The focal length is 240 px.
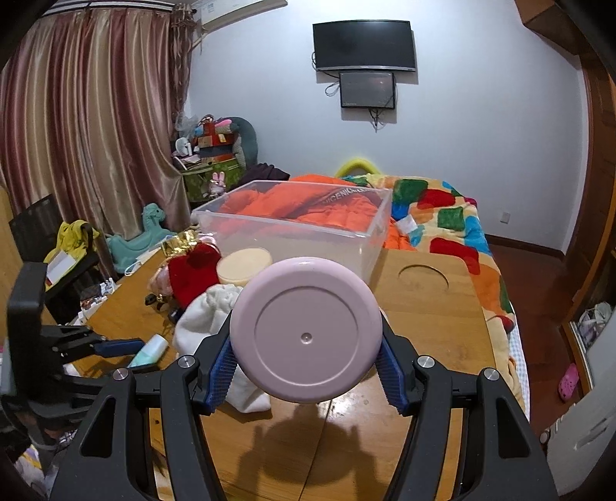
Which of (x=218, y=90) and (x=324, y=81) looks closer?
(x=324, y=81)

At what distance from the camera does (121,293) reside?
11.16 inches

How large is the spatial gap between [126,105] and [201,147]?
778 millimetres

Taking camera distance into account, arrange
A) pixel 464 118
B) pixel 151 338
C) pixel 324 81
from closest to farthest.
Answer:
pixel 151 338 → pixel 464 118 → pixel 324 81

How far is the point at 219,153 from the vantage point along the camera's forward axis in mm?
1704

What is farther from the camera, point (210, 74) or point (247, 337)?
point (210, 74)

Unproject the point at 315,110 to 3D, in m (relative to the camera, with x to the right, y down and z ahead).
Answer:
(0.092, -1.110, 1.576)

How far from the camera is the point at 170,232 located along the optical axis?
5.771 feet

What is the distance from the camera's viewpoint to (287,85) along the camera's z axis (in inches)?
59.93

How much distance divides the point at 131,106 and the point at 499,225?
3.11 metres

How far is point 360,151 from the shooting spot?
1.64 metres

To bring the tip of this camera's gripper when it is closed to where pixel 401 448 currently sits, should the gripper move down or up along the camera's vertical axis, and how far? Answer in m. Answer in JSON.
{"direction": "down", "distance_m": 0.102}

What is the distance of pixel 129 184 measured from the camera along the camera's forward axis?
1456 millimetres

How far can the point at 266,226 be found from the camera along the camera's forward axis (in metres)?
0.25

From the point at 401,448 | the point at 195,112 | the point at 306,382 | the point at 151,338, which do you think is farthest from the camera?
the point at 195,112

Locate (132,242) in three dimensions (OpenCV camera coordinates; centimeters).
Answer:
(-131.9, -10.5, 148.8)

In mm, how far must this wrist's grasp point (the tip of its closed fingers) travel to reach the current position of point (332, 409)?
88

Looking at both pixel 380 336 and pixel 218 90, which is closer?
pixel 380 336

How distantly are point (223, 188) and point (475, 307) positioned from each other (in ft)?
4.12

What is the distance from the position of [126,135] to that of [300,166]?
4.866ft

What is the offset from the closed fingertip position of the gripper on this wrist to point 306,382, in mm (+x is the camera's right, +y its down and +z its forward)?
(0, 11, -48)

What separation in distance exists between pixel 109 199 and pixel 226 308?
185.0 centimetres

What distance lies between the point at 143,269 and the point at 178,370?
349 mm

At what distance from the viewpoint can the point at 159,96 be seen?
1404mm

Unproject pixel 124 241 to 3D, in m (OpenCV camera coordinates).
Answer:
(-1.354, -0.112, 1.424)

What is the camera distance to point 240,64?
1.49 meters

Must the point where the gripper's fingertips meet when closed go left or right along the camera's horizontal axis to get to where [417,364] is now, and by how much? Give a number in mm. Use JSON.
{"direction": "right", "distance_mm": 39}
